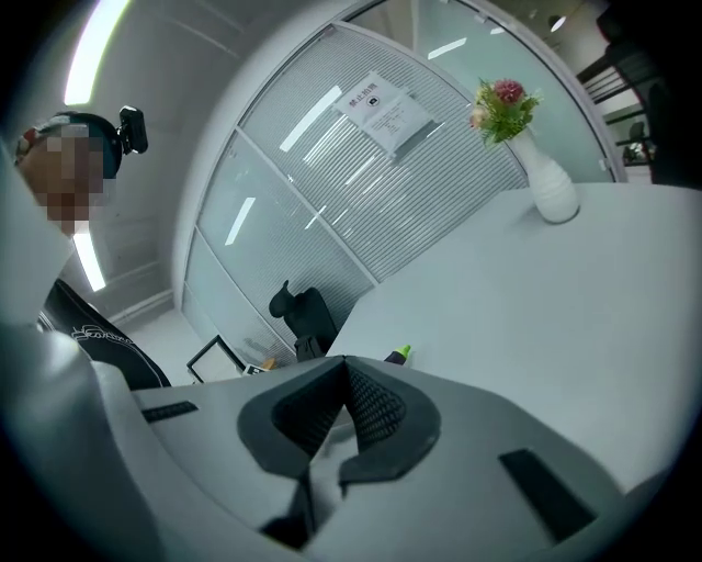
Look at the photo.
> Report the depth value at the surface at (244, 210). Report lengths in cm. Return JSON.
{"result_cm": 118.3}
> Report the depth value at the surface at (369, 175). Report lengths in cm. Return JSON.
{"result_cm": 84.4}
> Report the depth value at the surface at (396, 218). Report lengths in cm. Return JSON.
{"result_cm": 88.6}
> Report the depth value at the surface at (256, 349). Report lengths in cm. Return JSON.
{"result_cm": 182.4}
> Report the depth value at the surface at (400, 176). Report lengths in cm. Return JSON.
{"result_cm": 80.0}
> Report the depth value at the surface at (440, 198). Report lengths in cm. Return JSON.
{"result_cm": 77.6}
